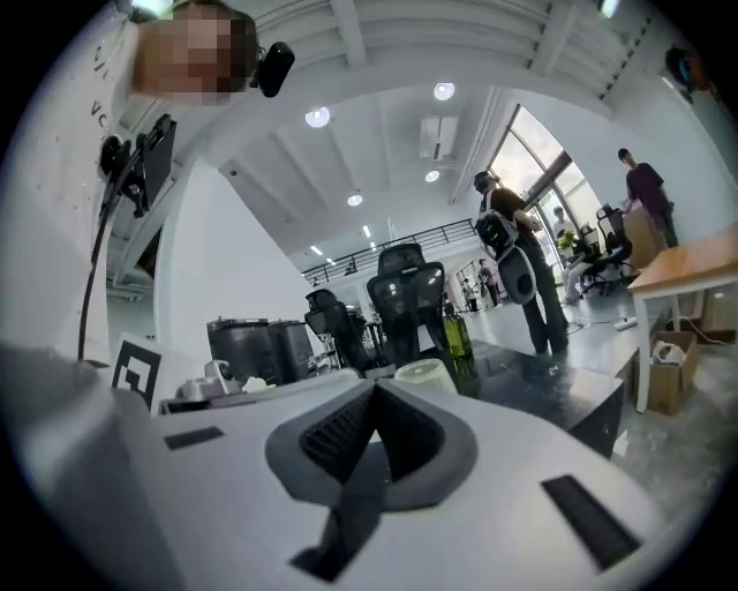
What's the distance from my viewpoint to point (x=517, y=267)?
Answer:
112.5 centimetres
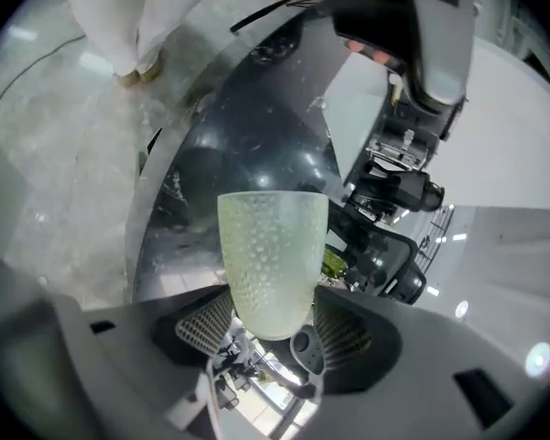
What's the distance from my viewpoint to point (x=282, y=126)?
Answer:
16.9 centimetres
